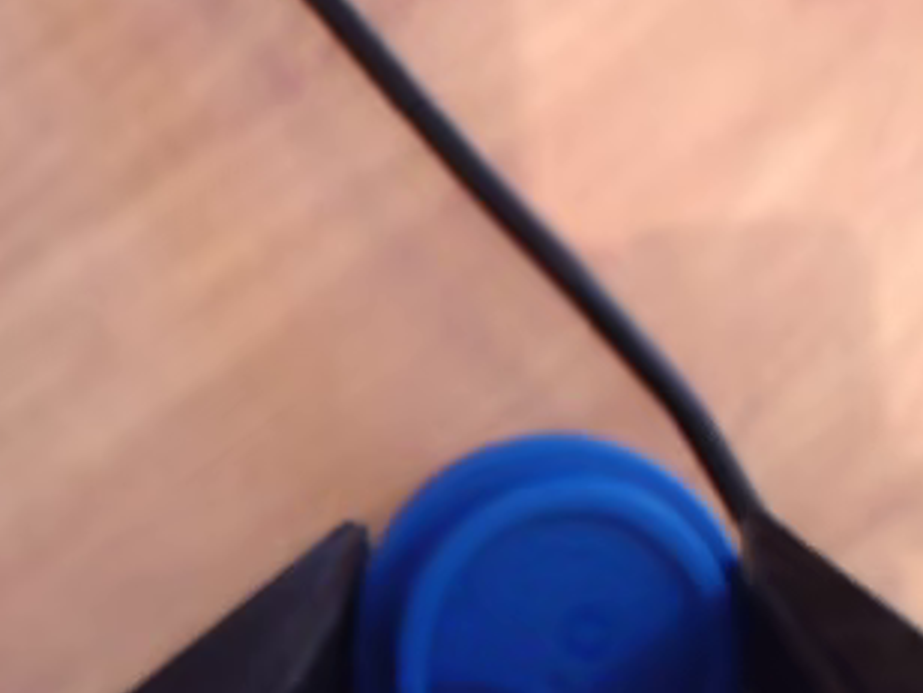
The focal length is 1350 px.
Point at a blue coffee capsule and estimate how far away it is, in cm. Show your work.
Location: (552, 646)
Edge pixels: (354, 662), (737, 644)
Size in pixels = √((737 − 354)² + (662 − 644)²) = 383 px
Physical size ≈ 3.2 cm
Distance from the camera = focal length × physical size / size in pixels = 1350 × 3.2 / 383 = 11.3 cm
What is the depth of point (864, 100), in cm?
18.2
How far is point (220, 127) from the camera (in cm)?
16.8
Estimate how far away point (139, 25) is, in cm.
16.7
